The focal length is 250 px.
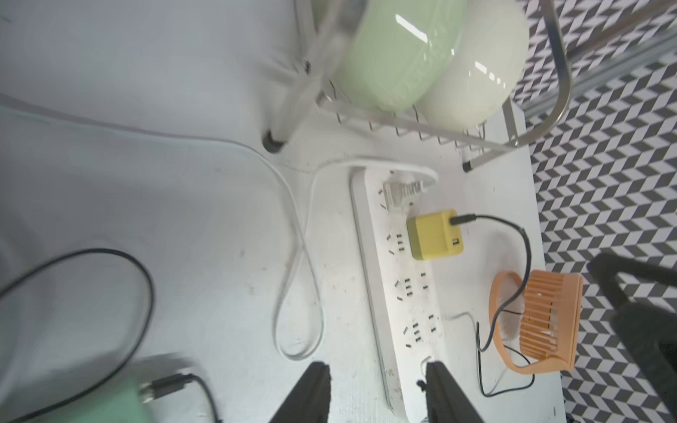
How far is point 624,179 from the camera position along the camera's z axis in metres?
0.50

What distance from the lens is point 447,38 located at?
0.555 ft

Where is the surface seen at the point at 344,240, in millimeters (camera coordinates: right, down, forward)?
(8, 29, 264)

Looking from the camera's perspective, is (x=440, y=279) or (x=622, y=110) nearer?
(x=440, y=279)

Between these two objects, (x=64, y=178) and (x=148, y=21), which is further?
(x=148, y=21)

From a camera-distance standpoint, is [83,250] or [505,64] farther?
[505,64]

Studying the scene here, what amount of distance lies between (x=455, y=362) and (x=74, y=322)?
0.38 m

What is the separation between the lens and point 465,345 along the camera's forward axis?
0.35 meters

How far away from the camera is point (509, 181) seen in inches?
21.71

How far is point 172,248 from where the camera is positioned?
0.18m

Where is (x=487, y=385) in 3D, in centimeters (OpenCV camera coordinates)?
(23.1, 25.1, 36.9)

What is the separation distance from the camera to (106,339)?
15.3 cm

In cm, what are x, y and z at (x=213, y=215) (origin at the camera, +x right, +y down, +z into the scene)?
(-9.4, 0.4, 19.7)

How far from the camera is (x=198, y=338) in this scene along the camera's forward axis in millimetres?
177

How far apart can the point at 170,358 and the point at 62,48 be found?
7.58 inches

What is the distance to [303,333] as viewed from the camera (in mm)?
219

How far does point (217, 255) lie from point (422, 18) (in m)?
0.21

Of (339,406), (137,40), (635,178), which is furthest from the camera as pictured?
(635,178)

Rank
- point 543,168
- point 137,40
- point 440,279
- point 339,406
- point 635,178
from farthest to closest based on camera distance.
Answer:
point 543,168 → point 635,178 → point 440,279 → point 339,406 → point 137,40

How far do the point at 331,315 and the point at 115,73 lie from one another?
0.24 meters

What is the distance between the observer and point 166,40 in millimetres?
201

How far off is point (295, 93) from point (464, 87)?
0.15m

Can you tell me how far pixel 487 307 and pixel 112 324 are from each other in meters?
0.47
